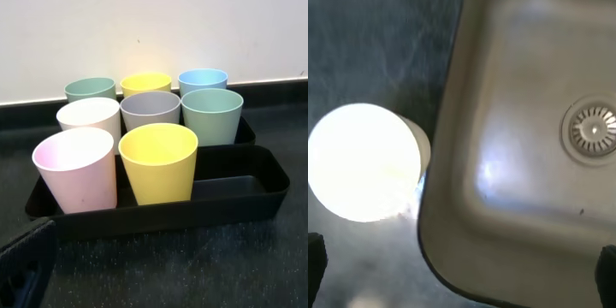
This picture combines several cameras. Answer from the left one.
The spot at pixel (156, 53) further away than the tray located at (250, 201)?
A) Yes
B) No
A

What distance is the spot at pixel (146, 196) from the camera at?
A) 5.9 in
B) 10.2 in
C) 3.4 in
B

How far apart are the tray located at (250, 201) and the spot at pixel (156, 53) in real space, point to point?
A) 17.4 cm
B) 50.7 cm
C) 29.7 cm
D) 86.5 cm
C

